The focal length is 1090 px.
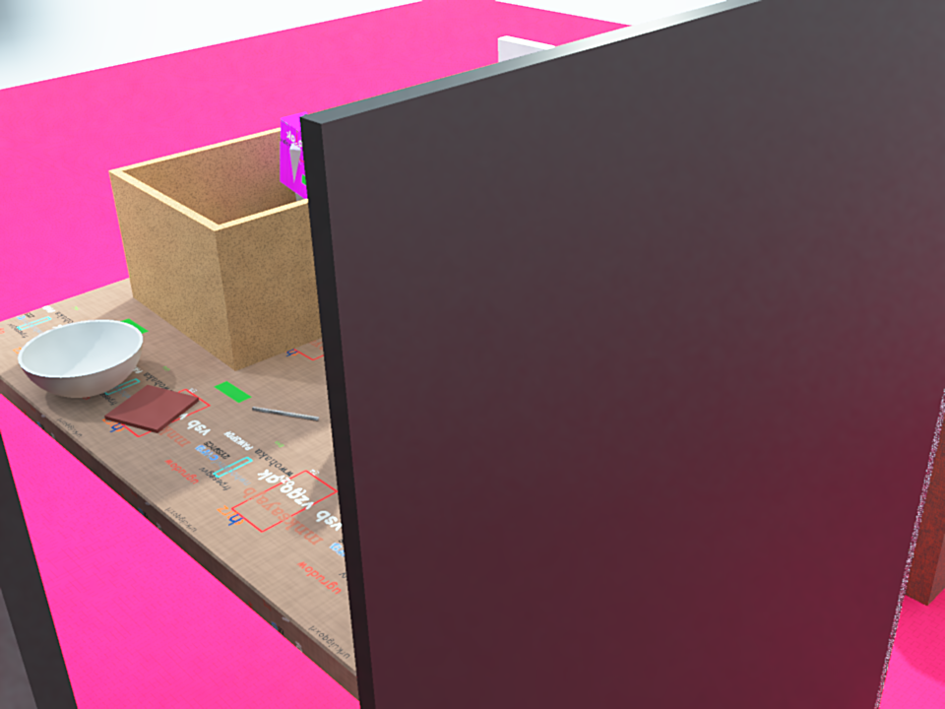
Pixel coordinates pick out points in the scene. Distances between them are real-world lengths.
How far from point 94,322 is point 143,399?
0.136 meters

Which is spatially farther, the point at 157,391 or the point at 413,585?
the point at 157,391

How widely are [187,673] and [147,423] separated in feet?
3.174

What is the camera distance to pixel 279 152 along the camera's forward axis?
145.0 centimetres

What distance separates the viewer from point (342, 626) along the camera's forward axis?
2.826 ft

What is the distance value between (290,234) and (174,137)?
371.1cm

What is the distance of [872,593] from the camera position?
1.511 metres

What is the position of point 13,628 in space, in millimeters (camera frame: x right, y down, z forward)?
(-232, 139, 550)

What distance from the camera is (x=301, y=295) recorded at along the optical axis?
124.6 centimetres

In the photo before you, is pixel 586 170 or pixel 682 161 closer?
pixel 586 170

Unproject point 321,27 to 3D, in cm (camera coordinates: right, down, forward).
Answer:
(-90.1, -195.2, 648.3)

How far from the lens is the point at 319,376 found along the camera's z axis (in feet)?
3.964

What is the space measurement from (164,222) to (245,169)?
0.718 ft

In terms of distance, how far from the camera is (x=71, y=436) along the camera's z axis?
1.115 m

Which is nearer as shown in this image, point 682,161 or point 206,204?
point 682,161

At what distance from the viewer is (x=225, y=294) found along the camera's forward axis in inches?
46.39

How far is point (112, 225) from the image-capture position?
380.5cm
